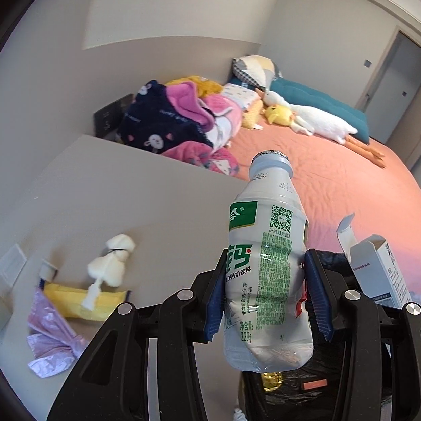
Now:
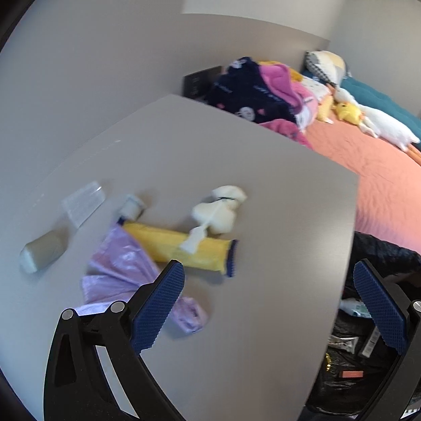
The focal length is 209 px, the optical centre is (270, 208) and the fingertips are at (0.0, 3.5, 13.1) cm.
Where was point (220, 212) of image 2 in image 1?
[111, 265]
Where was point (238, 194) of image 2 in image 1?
[127, 244]
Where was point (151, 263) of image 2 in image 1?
[64, 321]
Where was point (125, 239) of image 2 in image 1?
[45, 301]
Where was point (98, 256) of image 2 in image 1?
[31, 317]
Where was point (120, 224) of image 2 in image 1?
[41, 287]
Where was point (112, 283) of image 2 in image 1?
[45, 340]
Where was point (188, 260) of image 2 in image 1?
[92, 315]
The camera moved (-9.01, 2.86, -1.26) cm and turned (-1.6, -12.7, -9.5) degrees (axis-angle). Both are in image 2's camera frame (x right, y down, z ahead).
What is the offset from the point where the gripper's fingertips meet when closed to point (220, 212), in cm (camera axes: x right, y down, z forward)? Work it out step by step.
Same point in image 1: (111, 265)
Lens distortion: too large to triangulate
Depth by eye ≈ 22.8 cm
Right of the camera = (x − centre x) × depth / focal length = (220 − 270) × 22.8 / 209 = -5.5 cm
Down from the camera = (y − centre y) × depth / focal length = (212 − 208) × 22.8 / 209 = 0.4 cm
From the fingertips = (right, down, depth) − fingertips = (-5.5, 0.4, 22.8) − (0.0, 3.5, 13.1) = (-5.5, -3.1, 9.7) cm
Is that point where the fingertips would close? no
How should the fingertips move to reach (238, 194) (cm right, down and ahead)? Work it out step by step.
Same point in image 1: (127, 244)
Lens distortion: too large to triangulate
Depth by eye ≈ 25.6 cm
Right of the camera = (x − centre x) × depth / focal length = (238 − 270) × 25.6 / 209 = -3.9 cm
Down from the camera = (y − centre y) × depth / focal length = (194 − 208) × 25.6 / 209 = -1.7 cm
From the fingertips = (right, down, depth) − fingertips = (-3.9, -1.7, 25.6) − (0.0, 3.5, 13.1) = (-3.9, -5.2, 12.5) cm
Is that point where the fingertips would close? no
